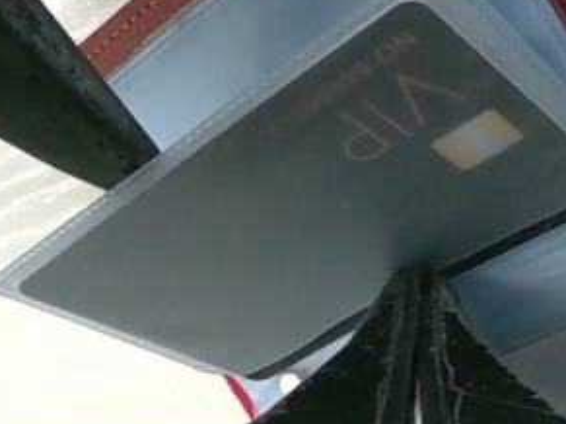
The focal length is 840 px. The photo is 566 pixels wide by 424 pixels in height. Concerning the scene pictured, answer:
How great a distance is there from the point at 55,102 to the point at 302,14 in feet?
0.159

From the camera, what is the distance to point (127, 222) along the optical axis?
13.3cm

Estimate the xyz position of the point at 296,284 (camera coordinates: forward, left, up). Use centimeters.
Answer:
(14.7, -0.3, -1.3)

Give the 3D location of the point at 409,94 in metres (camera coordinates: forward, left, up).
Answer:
(0.113, -0.017, 0.016)

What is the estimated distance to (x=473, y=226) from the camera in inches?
5.34

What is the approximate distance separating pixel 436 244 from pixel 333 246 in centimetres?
1.7

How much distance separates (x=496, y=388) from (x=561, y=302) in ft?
0.166

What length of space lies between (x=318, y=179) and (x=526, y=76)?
3.4cm

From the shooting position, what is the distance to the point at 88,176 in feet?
0.424

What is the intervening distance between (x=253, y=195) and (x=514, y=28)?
47 mm

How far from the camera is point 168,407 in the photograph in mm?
196

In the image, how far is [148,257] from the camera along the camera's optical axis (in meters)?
0.140

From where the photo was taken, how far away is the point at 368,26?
0.103 metres

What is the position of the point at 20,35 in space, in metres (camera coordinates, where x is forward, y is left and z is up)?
(0.107, 0.031, 0.021)

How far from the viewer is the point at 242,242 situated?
13.8 centimetres

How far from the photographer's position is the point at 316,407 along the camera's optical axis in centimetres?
8.8

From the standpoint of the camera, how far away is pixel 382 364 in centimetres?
10.0

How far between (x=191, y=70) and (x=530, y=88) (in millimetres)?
67
